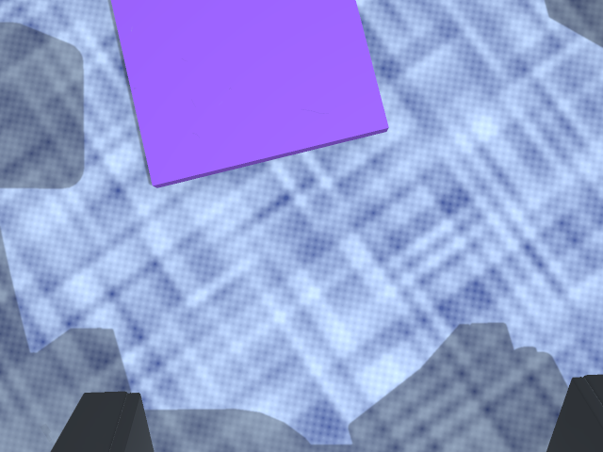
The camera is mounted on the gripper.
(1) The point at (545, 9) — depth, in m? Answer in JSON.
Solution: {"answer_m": 0.122}
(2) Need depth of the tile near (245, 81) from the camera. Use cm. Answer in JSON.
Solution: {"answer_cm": 11.9}
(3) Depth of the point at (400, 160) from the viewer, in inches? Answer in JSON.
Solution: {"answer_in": 4.7}
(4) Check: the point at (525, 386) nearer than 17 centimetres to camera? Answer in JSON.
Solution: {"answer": true}
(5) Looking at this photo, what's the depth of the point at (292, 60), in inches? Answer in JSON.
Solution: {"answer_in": 4.7}
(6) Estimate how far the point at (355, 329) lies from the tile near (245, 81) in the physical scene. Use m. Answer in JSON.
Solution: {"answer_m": 0.059}
